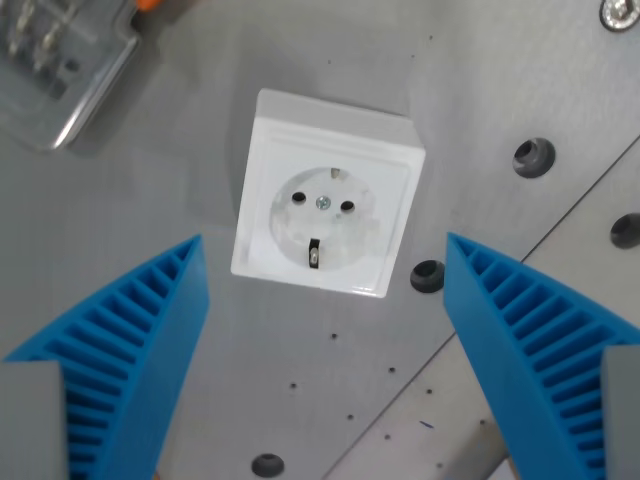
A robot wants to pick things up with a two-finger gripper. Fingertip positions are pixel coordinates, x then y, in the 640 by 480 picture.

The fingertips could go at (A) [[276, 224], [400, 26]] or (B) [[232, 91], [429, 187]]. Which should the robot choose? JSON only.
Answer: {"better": "B", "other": "finger_hits_object"}

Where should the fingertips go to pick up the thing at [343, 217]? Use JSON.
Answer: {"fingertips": [[217, 169], [421, 207]]}

